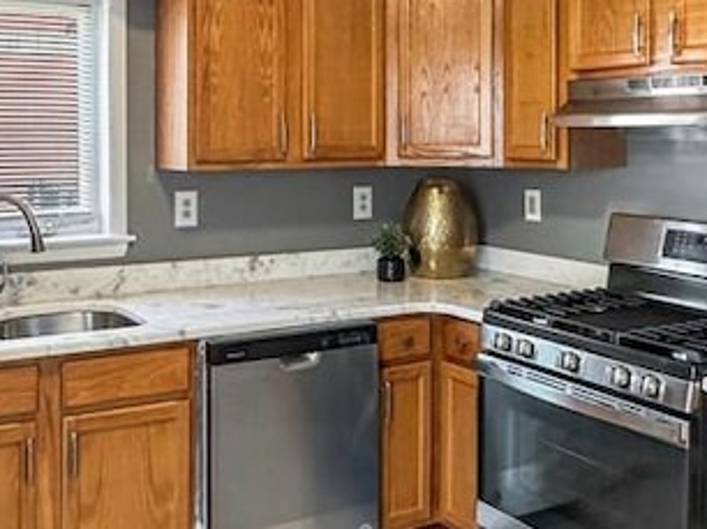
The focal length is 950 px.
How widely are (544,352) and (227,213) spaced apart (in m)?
1.35

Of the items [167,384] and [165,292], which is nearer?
[167,384]

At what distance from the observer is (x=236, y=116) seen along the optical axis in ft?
10.9

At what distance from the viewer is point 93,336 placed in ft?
8.91

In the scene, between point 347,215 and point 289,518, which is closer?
point 289,518

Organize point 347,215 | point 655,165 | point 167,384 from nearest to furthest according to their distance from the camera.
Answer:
1. point 167,384
2. point 655,165
3. point 347,215

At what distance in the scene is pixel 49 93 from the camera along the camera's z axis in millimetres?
3266

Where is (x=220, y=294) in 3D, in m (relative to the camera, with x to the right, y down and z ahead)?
(-0.48, 0.11, 3.41)

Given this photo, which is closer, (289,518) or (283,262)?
(289,518)

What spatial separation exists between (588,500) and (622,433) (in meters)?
0.26

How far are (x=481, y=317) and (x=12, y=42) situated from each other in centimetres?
186

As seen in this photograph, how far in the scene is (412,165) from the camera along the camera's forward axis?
3.73 meters

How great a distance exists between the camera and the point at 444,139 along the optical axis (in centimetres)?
363

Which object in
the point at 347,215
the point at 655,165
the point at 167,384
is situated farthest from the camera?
the point at 347,215

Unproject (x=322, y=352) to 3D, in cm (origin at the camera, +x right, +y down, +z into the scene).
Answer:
(-11, 28, 309)

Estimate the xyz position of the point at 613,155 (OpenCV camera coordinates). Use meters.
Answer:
(0.91, -0.39, 3.44)

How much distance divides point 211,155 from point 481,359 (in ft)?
3.76

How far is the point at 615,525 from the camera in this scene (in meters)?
2.75

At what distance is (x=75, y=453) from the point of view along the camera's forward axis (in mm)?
2707

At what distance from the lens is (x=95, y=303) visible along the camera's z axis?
3.23 metres

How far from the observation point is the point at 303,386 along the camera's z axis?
3062mm

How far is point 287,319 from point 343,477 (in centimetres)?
58

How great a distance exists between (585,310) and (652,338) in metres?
0.41
